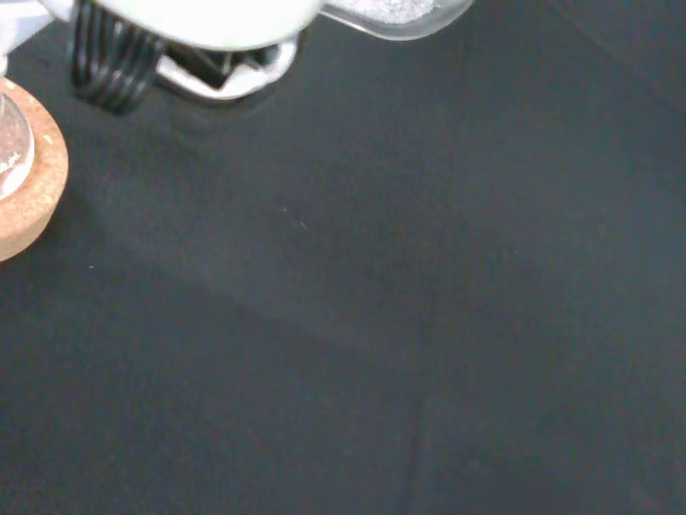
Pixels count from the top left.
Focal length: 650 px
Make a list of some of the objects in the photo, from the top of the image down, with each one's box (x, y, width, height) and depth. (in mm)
round cork stand: [0, 78, 69, 184], 264 mm
clear glass container: [0, 93, 34, 109], 256 mm

